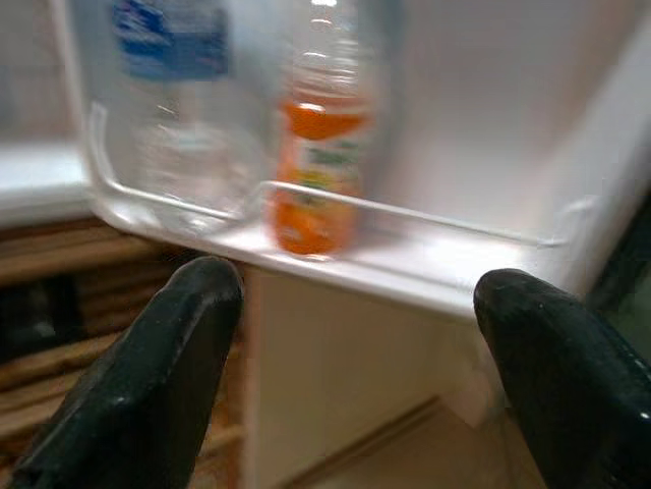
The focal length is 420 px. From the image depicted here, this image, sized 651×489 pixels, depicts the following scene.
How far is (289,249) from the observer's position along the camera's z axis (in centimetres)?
26.4

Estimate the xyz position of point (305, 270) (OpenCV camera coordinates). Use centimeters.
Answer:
(-1.5, 1.6, 25.5)

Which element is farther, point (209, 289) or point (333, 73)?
point (333, 73)

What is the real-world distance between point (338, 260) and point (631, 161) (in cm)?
16.3

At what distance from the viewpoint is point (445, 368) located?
2.753 ft

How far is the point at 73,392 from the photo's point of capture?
58 millimetres

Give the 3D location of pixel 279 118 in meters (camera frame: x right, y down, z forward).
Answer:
(-0.031, -0.076, 0.248)

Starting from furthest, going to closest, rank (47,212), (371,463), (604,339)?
(371,463) > (47,212) > (604,339)

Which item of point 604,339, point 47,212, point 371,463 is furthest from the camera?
point 371,463

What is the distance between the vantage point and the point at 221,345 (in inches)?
3.33

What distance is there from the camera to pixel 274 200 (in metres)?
0.263

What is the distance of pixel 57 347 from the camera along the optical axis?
0.427 m

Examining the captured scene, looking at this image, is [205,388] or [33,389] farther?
[33,389]

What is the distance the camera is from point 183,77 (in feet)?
0.735

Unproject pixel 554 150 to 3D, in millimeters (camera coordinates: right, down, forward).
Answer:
(126, -53, 232)

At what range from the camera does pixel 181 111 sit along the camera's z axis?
239 millimetres

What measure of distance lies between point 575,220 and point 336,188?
0.138 m

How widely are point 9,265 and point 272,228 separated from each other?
0.731 feet

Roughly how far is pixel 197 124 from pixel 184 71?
2.9 cm

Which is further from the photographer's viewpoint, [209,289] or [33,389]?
[33,389]

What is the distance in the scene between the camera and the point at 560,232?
9.38 inches

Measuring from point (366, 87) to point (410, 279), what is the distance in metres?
0.115

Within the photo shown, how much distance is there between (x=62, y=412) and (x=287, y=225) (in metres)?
0.206
